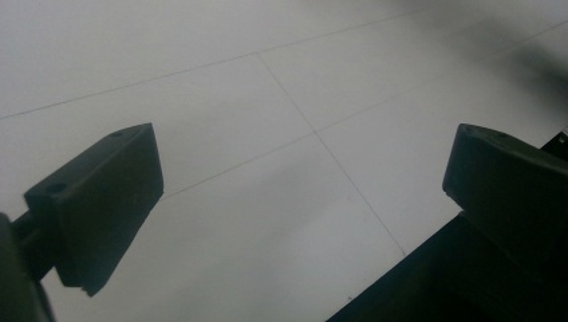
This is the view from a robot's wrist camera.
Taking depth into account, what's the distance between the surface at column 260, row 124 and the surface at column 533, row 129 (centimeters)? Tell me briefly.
They're about 27.5 centimeters apart.
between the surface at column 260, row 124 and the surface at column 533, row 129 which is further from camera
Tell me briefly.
It's the surface at column 533, row 129.
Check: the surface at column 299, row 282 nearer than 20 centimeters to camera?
Yes.
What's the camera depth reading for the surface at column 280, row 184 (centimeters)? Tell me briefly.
Estimated at 19.7 centimeters.
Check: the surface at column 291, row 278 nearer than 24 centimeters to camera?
Yes.
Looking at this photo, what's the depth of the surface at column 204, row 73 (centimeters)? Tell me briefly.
Around 23.0 centimeters.
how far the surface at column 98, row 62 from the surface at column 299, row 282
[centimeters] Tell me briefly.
That's roughly 21.0 centimeters.
